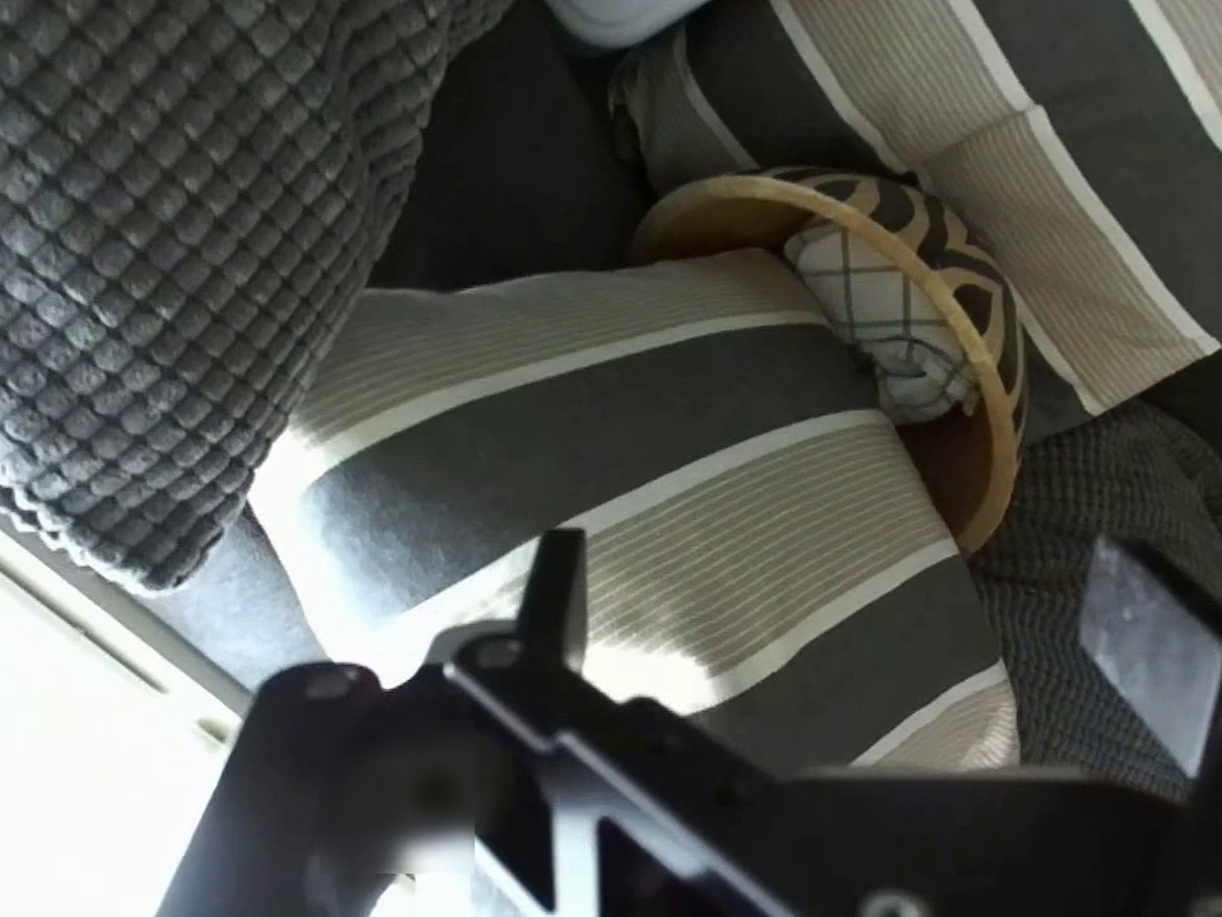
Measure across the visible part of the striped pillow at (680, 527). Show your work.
True size ≈ 34.8 cm
Opposite edges: (290, 572), (928, 500)
Size in the image = √((928 − 290)² + (572 − 500)²) = 642 px
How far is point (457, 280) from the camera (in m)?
0.55
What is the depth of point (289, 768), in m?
0.09
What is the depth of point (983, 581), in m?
0.71
